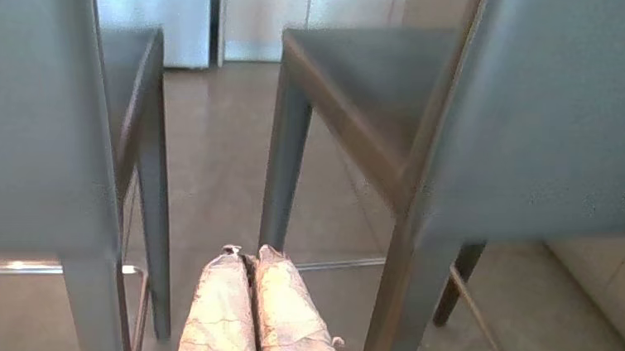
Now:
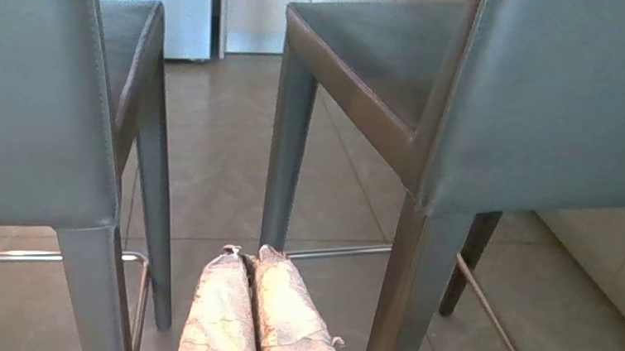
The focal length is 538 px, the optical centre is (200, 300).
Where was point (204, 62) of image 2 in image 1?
[202, 70]
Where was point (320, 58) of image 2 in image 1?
[314, 85]
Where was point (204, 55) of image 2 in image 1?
[203, 63]
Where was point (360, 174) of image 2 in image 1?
[357, 183]
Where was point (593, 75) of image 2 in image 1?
[570, 116]
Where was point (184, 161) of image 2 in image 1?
[183, 171]
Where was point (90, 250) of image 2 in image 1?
[93, 278]
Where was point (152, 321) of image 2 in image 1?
[152, 331]
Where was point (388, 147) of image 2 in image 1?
[379, 177]
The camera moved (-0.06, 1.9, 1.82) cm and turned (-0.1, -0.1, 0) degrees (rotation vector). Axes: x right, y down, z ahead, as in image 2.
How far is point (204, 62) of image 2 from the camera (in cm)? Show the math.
Match in image 1: (202, 70)
Lens distortion: small
Corrected for the turn = (202, 70) rotated by (0.1, 0.1, 0) degrees = (203, 69)
Parallax in y = 69 - 62 = 7 px, too small to triangulate
Depth by eye ~ 194.2 cm
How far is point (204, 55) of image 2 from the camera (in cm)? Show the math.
Match in image 1: (203, 63)
Lens distortion: small
Corrected for the turn = (203, 63) rotated by (0.1, 0.1, 0) degrees = (204, 62)
Parallax in y = 62 - 55 = 7 px, too small to triangulate
Depth by eye ~ 195.3 cm
